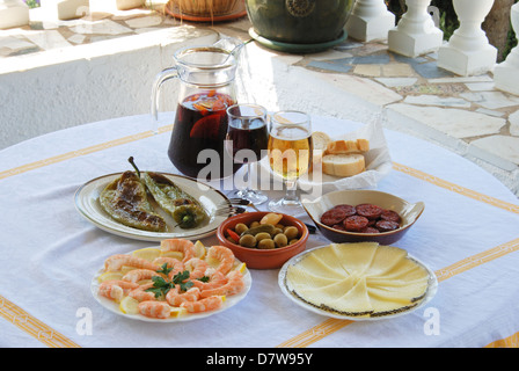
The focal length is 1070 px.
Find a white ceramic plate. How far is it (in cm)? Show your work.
Location: (180, 319)
Endpoints: (100, 303), (245, 297)
Span in the image = √((245 − 100)² + (303 − 297)²) = 145 px
Actual span ≈ 18.2 cm
Distance = focal length × actual span / span in the image = 1070 × 18.2 / 145 = 134.3 cm
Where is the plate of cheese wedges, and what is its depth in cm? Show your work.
Location: (358, 281)
Endpoints: (279, 278), (437, 284)
Span in the image = √((437 − 279)² + (284 − 278)²) = 158 px
Actual span ≈ 20.6 cm
Distance = focal length × actual span / span in the image = 1070 × 20.6 / 158 = 139.5 cm
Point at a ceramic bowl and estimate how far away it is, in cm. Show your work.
Location: (362, 198)
Endpoints: (306, 211), (419, 216)
Span in the image = √((419 − 306)² + (216 − 211)²) = 113 px
Actual span ≈ 16.5 cm
Distance = focal length × actual span / span in the image = 1070 × 16.5 / 113 = 156.2 cm
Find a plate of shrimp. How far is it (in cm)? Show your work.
Location: (172, 282)
Endpoints: (90, 286), (250, 277)
Span in the image = √((250 − 90)² + (286 − 277)²) = 160 px
Actual span ≈ 20.7 cm
Distance = focal length × actual span / span in the image = 1070 × 20.7 / 160 = 138.4 cm
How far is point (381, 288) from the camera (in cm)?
138.1
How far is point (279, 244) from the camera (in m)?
1.45
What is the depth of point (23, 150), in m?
1.82
